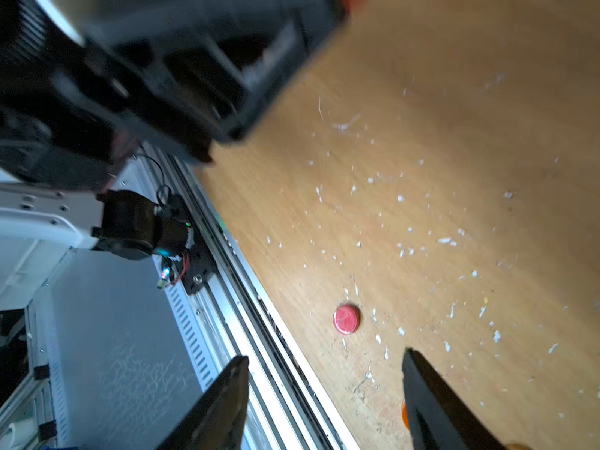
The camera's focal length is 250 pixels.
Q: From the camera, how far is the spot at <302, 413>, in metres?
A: 0.331
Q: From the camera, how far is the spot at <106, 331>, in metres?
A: 0.578
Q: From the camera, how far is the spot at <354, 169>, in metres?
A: 0.363
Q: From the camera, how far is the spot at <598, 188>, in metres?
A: 0.225
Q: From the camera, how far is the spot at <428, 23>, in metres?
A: 0.349
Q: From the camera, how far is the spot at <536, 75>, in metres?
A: 0.269
